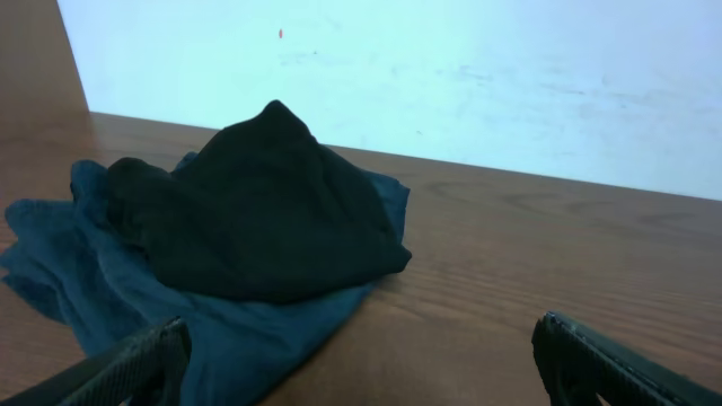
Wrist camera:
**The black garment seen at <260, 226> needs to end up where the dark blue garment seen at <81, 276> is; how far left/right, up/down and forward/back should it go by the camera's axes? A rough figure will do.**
left 5 inches, down 1 inch and back 1 inch

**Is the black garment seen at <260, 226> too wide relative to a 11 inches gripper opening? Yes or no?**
no

